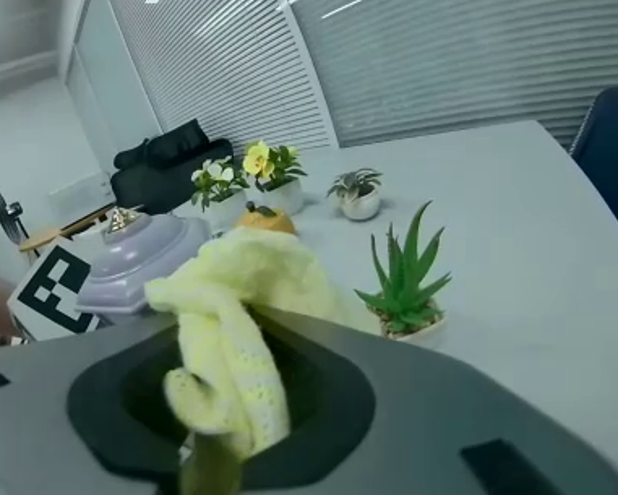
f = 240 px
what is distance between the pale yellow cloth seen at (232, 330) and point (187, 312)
1.9 centimeters
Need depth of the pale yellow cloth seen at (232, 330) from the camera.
8.1 centimeters
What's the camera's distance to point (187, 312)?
8.3 centimeters
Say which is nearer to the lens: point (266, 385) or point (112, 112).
point (266, 385)
